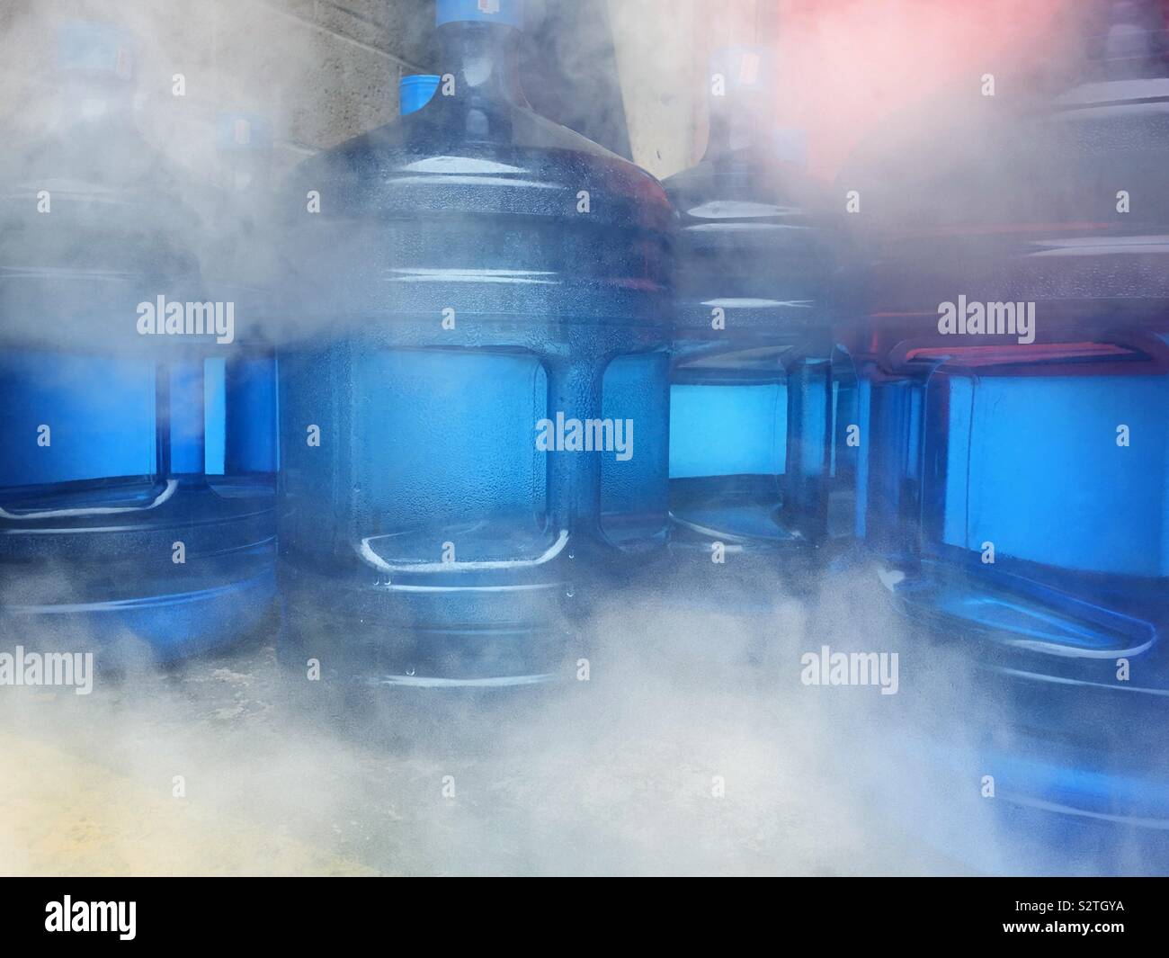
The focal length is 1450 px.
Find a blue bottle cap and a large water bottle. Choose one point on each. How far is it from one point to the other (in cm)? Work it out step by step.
Blue bottle cap: at (96, 49), depth ≈ 101.1 cm
Large water bottle: at (753, 335), depth ≈ 114.8 cm
Offset across the image ≈ 51.0 cm
Depth offset = 114.8 - 101.1 = 13.7 cm
Total distance = sqrt(offset across the image^2 + depth offset^2) = sqrt(51.0^2 + 13.7^2) = 52.8 cm
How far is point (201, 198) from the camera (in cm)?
108.8
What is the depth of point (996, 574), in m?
0.953
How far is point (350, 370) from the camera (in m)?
0.968
